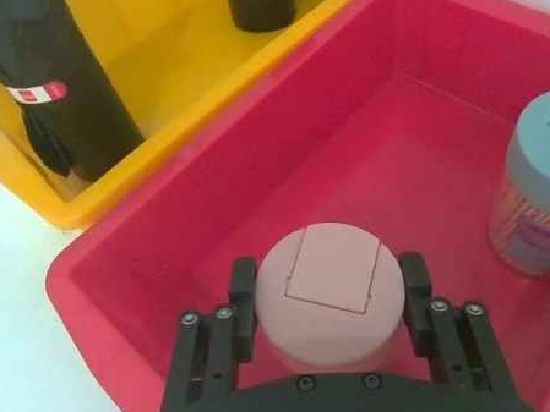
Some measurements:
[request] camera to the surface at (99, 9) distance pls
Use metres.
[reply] 0.337 m
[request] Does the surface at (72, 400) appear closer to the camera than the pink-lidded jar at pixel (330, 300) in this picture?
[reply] no
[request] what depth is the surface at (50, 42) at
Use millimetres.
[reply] 225 mm
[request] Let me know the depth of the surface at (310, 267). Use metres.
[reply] 0.160 m
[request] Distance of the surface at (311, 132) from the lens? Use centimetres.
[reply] 27.2 cm
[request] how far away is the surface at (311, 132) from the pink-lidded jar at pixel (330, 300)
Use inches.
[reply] 5.5 in
